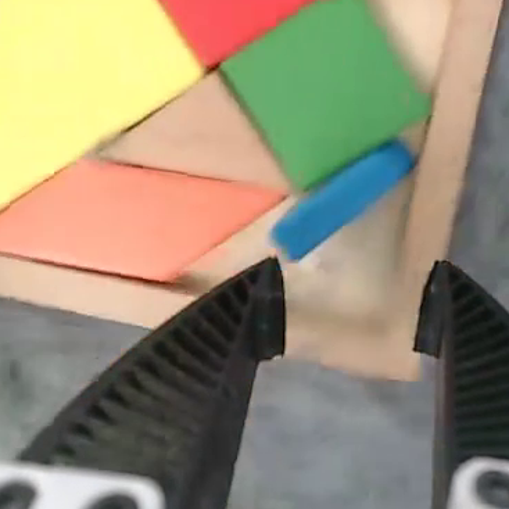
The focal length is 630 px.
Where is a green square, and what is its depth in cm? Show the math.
Location: (323, 85)
Opposite edges: (257, 131), (393, 45)
Size in pixels = √((393 − 257)² + (131 − 45)²) = 161 px
True size ≈ 4.0 cm
Distance = focal length × true size / size in pixels = 630 × 4.0 / 161 = 15.7 cm
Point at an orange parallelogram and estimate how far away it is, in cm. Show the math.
Location: (126, 217)
Opposite edges: (114, 275), (131, 165)
Size in pixels = √((131 − 114)² + (275 − 165)²) = 111 px
True size ≈ 2.9 cm
Distance = focal length × true size / size in pixels = 630 × 2.9 / 111 = 16.5 cm
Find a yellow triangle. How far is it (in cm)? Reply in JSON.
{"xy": [71, 58], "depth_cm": 15.8}
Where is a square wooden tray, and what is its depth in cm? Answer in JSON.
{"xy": [483, 57], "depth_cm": 15.3}
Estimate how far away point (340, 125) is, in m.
0.156
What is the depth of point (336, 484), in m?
0.165
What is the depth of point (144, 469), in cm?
7.7
